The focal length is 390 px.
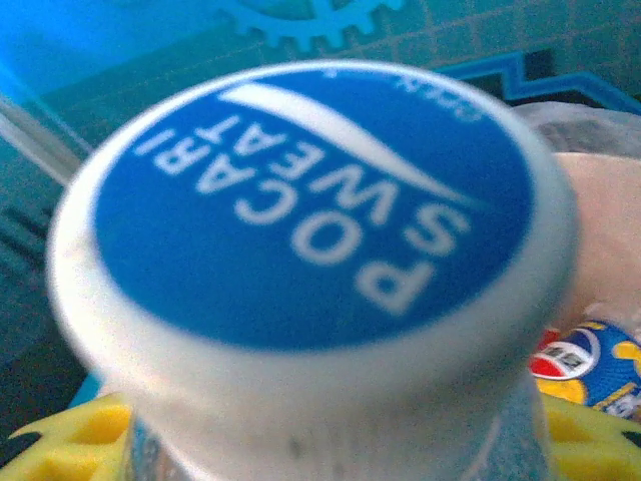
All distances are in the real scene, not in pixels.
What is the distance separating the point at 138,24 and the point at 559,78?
1.521 feet

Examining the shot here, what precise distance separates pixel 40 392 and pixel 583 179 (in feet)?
2.940

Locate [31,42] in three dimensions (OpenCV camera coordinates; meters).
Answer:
(-0.405, -0.281, 0.541)

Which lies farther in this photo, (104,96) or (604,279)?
(104,96)

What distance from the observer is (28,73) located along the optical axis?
596mm

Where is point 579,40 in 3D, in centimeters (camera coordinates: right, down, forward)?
(22.1, -17.5, 33.3)

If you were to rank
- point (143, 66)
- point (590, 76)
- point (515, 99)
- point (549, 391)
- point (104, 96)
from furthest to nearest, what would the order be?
point (104, 96)
point (143, 66)
point (515, 99)
point (590, 76)
point (549, 391)

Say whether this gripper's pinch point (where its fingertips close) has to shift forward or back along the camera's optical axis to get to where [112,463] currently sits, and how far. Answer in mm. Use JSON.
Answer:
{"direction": "back", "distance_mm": 36}

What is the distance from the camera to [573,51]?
342mm

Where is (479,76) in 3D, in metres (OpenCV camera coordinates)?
(0.156, -0.166, 0.386)

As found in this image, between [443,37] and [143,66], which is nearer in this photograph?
[443,37]

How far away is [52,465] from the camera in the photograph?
0.055 meters

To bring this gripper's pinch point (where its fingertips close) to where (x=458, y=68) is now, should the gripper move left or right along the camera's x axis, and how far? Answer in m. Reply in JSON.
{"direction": "right", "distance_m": 0.134}

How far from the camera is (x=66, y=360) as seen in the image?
76.1 centimetres

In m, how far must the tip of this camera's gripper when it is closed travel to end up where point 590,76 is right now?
0.403

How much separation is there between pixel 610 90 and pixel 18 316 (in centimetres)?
91.6

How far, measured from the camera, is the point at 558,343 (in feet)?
0.811

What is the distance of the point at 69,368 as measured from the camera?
2.514 feet

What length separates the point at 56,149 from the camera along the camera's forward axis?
2.370 ft

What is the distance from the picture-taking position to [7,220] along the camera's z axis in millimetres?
680

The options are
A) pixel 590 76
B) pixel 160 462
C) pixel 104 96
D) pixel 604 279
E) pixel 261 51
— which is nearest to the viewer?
pixel 160 462

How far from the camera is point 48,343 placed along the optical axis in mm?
734

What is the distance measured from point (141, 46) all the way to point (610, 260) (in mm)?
549

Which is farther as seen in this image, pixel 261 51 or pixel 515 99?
pixel 261 51

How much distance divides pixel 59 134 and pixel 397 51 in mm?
632

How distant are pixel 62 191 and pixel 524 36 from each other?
2.634 ft

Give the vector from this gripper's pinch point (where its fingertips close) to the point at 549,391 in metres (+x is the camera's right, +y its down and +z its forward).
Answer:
(0.132, 0.052, 0.135)
